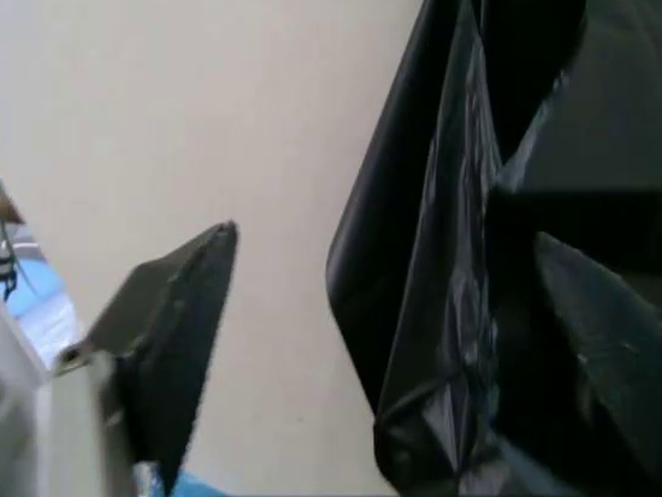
Measured from the camera, the point at [237, 88] sits behind the point at [455, 4] by 0.105m.
The distance from the camera to the point at [276, 157] is 0.308m.
In this image, the point at [185, 65] is behind the point at [284, 16] by roughly 0.043m.
From the lens, the point at [146, 219] is about 0.390m away.
The point at [276, 157] lies at a distance from the point at [185, 65] of about 0.088m.
From where the picture was taken, the point at [212, 456] is about 0.534m away.
